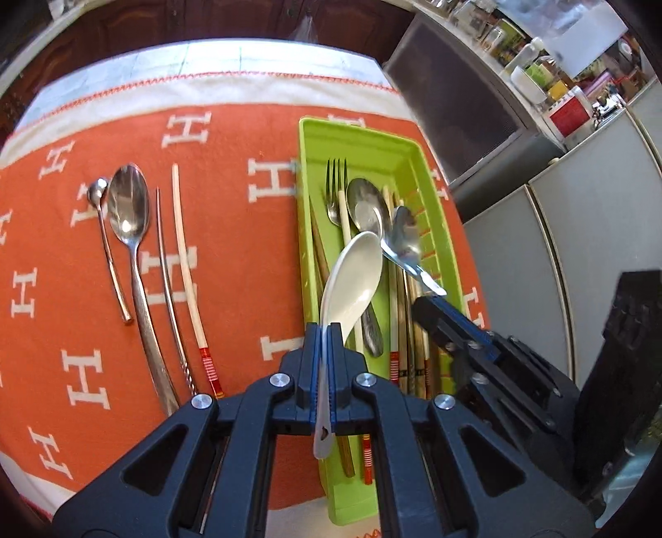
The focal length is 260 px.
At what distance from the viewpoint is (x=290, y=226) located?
0.650 feet

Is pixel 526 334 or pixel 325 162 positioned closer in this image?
pixel 325 162

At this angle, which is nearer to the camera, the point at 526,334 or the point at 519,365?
the point at 519,365

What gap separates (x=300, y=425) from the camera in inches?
2.56

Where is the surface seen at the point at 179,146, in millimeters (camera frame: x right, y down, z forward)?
(-132, -104, 189)

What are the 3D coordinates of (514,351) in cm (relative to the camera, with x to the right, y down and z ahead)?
(12.0, 5.7, 11.9)

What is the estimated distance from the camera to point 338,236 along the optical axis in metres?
0.206

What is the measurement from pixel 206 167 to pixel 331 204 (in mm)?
114

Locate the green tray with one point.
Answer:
(308, 165)

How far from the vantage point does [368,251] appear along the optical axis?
0.146 metres

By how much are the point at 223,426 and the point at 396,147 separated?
9.54 inches

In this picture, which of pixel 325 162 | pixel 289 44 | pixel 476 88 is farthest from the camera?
pixel 476 88

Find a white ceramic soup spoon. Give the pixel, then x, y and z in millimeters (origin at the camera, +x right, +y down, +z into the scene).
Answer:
(352, 282), at (16, 12, 141)

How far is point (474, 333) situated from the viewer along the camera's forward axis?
0.402 ft

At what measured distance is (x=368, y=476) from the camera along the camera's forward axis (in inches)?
5.73

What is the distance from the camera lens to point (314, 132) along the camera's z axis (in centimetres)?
19.1

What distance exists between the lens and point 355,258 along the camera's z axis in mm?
141

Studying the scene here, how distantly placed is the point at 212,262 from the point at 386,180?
181 mm

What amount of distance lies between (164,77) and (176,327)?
30.2 centimetres
